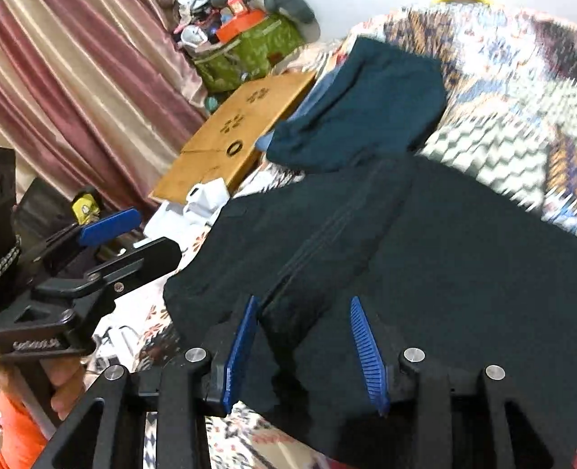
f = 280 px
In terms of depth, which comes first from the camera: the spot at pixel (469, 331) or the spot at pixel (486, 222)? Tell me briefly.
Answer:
the spot at pixel (469, 331)
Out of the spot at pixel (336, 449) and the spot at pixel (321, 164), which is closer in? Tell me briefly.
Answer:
The spot at pixel (336, 449) is closest.
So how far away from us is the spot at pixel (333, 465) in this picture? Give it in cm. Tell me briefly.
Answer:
I'd estimate 10.1 centimetres.
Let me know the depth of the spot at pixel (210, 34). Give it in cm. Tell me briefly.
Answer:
Looks like 132.5 centimetres.
